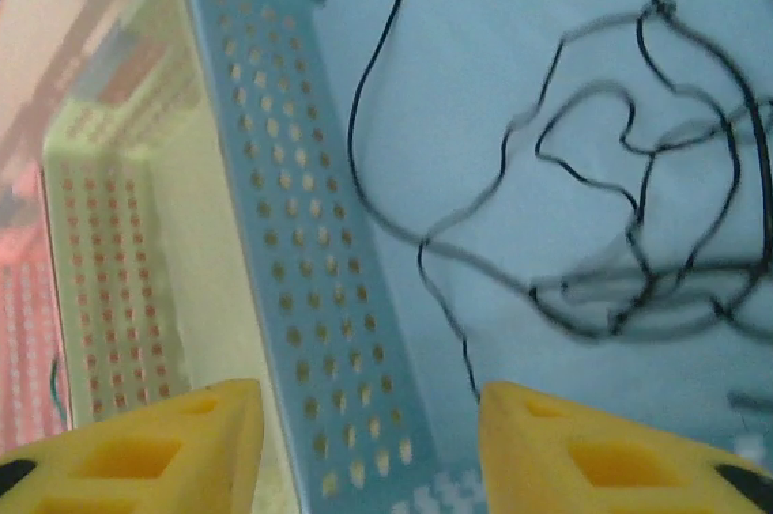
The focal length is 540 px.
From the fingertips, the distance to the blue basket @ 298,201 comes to 17.4 cm.
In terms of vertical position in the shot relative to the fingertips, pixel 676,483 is further down.
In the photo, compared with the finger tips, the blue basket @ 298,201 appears higher.
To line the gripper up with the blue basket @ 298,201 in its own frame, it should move 3.4 cm left and 3.9 cm down.
